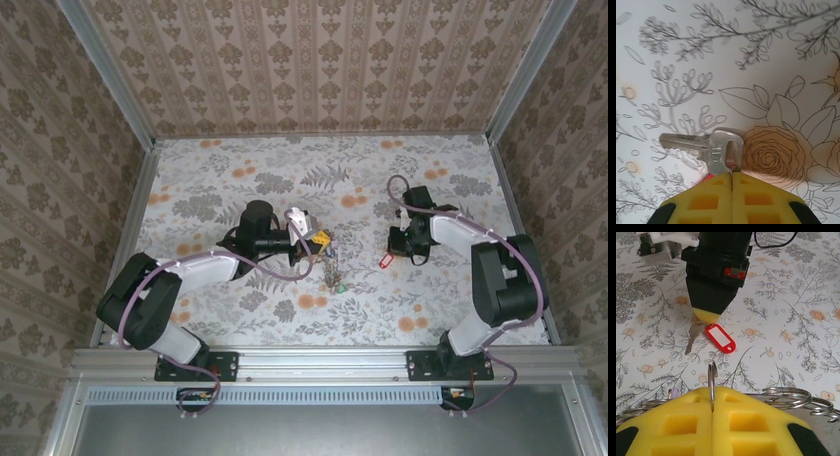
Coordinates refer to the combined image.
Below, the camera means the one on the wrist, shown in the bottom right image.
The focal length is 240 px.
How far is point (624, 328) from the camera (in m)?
0.332
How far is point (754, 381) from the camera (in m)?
0.268
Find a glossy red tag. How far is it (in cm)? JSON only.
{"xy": [719, 337], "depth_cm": 31.0}
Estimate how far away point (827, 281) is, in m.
0.406
